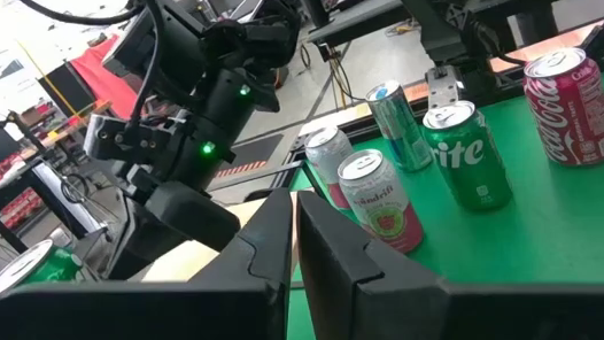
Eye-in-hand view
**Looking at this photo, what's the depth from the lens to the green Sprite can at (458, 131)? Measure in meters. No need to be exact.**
That's 0.40 m.

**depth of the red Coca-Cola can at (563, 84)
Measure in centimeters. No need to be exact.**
Its depth is about 38 cm.

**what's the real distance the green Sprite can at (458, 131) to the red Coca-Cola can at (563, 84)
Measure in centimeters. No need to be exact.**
About 11 cm apart.

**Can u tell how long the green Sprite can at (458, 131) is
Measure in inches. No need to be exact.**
Roughly 5 in.

